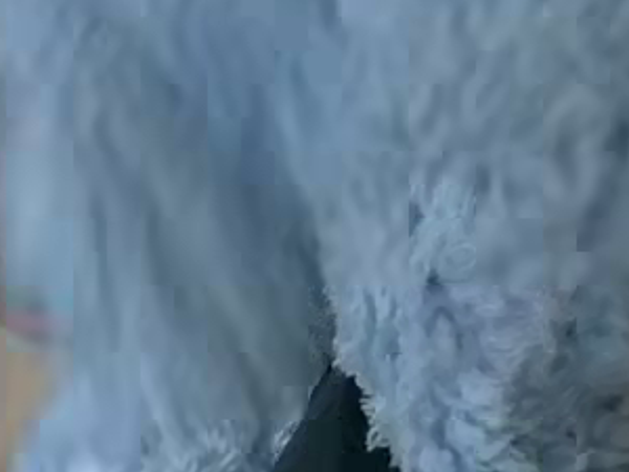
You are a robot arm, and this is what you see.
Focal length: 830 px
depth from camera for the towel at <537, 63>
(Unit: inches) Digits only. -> 2.3
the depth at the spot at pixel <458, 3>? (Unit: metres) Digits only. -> 0.062
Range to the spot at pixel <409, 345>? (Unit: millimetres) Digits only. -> 61
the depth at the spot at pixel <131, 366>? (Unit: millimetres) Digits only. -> 94
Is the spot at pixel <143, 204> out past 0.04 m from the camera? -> yep
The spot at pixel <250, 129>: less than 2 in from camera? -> nope
